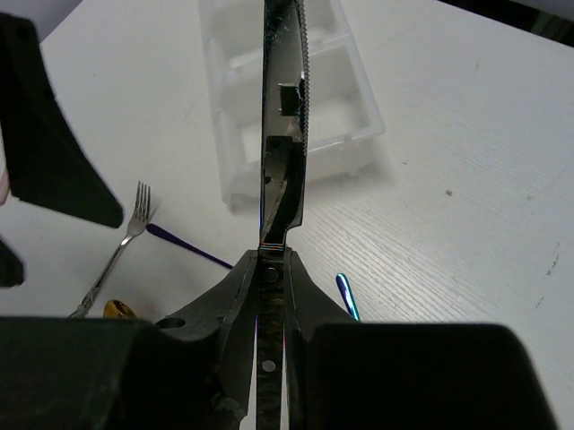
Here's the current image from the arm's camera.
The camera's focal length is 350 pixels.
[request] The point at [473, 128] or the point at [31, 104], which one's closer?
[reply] The point at [31, 104]
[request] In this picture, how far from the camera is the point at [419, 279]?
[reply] ~13.4 inches
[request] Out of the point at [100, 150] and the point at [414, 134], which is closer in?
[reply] The point at [414, 134]
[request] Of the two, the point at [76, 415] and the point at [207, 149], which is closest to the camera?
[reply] The point at [76, 415]
